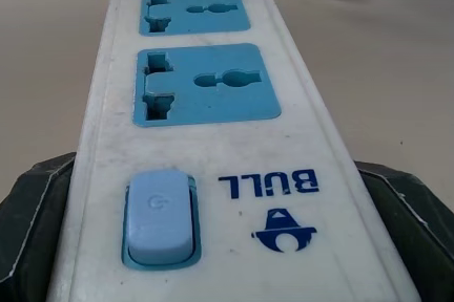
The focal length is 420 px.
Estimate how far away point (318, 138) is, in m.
0.081
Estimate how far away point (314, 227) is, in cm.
6.6
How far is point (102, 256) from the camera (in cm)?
6.5
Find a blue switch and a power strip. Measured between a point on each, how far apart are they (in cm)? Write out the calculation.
Blue switch: pixel (160, 229), depth ≈ 6.4 cm
Power strip: pixel (223, 228), depth ≈ 6.7 cm
Offset across the image ≈ 1.0 cm
Depth offset = 6.7 - 6.4 = 0.3 cm
Total distance = √(offset across the image² + depth offset²) = √(1.0² + 0.3²) = 1.0 cm
